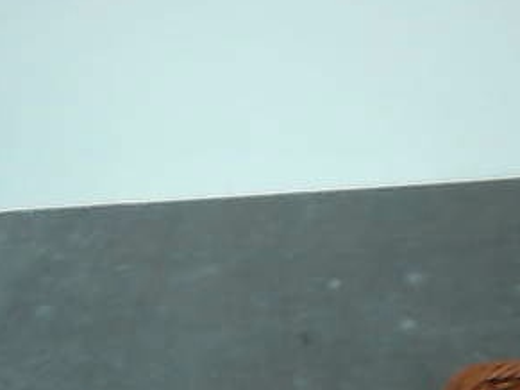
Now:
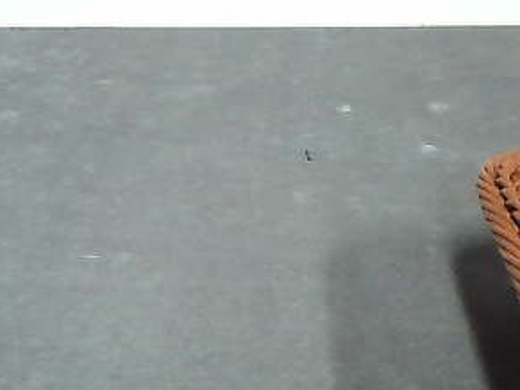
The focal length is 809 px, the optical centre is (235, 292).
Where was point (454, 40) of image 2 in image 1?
[428, 200]
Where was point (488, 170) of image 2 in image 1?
[452, 388]
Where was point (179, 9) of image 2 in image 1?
[183, 186]
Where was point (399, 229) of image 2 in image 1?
out of view
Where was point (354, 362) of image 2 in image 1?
out of view
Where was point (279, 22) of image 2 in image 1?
[272, 190]
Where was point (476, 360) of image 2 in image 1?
out of view
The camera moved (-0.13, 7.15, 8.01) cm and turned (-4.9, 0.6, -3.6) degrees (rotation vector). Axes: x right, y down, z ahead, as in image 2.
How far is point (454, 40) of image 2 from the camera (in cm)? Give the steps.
Match in image 1: (428, 200)
Lens distortion: small
Without the rotation = (428, 200) rotated by (4.9, -0.6, 3.6) degrees = (429, 142)
Parallax in y = 142 - 40 = 102 px
Pixels from centre = 142 - 292 = -150 px
Depth = (focal length * move down - pixels from centre * move ahead) / parallax = (809 * 7.15 - (-150) * 8.01) / 102 = (5784.35 - (-1201.5)) / 102 = 6985.85 / 102 = 68.5 cm
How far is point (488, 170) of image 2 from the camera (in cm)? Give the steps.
Match in image 1: (452, 388)
Lens distortion: small
Without the rotation = (452, 388) rotated by (4.9, -0.6, 3.6) degrees = (437, 331)
Parallax in y = 331 - 170 = 161 px
Pixels from centre = 331 - 292 = 39 px
Depth = (focal length * move down - pixels from centre * move ahead) / parallax = (809 * 7.15 - 39 * 8.01) / 161 = (5784.35 - 312.39) / 161 = 5471.96 / 161 = 34.0 cm
